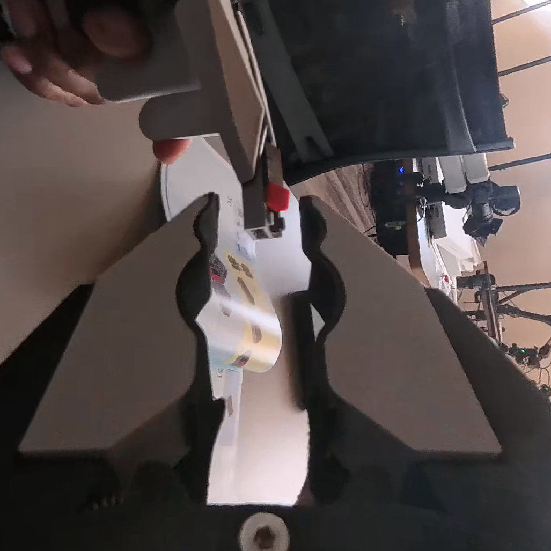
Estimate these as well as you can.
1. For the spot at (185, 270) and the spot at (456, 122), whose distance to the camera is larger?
spot at (456, 122)
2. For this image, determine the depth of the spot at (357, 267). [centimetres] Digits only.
10.3
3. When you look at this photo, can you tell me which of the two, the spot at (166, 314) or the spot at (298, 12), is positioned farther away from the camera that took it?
spot at (298, 12)
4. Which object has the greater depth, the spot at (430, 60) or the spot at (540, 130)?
spot at (540, 130)
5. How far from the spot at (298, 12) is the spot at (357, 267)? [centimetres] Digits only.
85.6
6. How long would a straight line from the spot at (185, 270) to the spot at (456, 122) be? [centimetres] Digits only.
83.6
